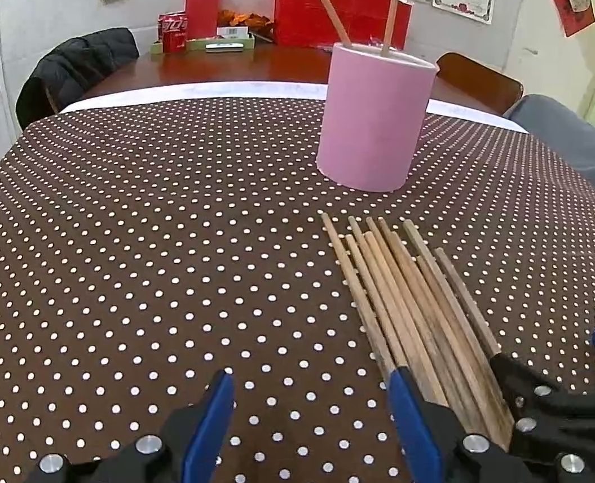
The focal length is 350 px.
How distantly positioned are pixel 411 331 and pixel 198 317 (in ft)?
0.349

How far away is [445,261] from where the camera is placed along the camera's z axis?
211 millimetres

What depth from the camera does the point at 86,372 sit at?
0.131 m

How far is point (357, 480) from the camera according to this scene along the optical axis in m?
0.108

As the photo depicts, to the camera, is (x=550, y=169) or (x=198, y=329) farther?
(x=550, y=169)

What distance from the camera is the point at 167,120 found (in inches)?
14.12

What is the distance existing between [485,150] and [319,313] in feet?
1.208

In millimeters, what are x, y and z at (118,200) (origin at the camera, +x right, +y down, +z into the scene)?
(-132, -34, 232)

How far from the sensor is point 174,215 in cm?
22.2

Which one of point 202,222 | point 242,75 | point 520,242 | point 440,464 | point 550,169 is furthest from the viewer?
point 242,75

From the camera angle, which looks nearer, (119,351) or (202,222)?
(119,351)

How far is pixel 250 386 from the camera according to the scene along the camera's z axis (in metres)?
0.137

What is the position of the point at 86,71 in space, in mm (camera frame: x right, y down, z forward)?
(-474, -404, 614)

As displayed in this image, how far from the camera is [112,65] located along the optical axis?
711mm

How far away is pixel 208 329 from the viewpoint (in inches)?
6.21

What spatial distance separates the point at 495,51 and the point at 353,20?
738mm

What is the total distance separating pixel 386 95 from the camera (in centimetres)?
22.3

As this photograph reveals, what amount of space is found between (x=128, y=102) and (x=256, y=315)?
1.303 feet

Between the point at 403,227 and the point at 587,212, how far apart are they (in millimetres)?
307

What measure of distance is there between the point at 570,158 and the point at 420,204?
0.550 metres

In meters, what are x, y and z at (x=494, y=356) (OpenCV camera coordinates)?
(0.098, 0.054, 0.145)

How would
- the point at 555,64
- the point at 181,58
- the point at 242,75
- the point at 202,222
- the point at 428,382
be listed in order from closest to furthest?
the point at 428,382
the point at 202,222
the point at 242,75
the point at 181,58
the point at 555,64
